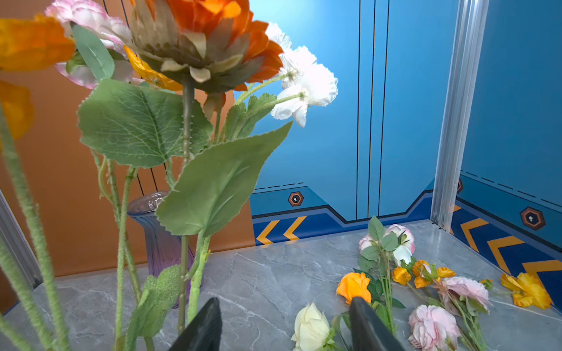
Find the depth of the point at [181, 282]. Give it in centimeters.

Approximately 15.5cm.

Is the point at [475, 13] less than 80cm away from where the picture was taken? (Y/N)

Y.

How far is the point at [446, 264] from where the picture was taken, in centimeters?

Approximately 51.7cm.

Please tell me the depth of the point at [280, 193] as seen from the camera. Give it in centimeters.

Approximately 65.4cm.

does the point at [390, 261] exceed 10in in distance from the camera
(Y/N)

Y.

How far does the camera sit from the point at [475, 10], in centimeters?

Approximately 52.9cm.

